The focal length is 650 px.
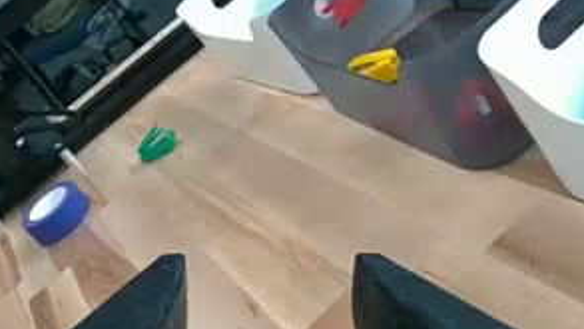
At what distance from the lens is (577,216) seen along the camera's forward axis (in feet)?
0.972

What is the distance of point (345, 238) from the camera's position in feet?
1.193

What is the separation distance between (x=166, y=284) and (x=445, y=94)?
25.4 centimetres

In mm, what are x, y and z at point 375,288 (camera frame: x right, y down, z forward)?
(11, 17, 93)

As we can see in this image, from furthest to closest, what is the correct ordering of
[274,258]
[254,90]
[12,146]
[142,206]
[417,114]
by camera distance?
[12,146], [254,90], [142,206], [274,258], [417,114]

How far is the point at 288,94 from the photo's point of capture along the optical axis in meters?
0.543

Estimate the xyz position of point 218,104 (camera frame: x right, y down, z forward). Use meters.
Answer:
(-0.071, -0.056, 0.601)

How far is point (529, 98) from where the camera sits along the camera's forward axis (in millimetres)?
265

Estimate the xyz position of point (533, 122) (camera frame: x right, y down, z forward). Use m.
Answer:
(0.098, -0.017, 0.277)

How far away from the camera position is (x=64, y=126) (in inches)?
29.10

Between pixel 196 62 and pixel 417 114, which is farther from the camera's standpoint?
pixel 196 62

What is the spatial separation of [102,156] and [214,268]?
30.7 centimetres

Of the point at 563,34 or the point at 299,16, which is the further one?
the point at 299,16

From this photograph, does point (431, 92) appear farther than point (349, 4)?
No

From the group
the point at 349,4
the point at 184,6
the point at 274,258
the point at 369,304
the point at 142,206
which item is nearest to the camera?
the point at 369,304

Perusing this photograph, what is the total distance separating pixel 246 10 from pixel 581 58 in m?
0.408

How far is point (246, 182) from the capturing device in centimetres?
46.6

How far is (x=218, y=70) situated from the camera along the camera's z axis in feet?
2.198

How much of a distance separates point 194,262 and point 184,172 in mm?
127

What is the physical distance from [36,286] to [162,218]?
129 mm

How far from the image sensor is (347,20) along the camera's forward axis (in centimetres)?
48.0

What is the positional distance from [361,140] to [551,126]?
6.76 inches

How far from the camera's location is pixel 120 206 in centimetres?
54.6
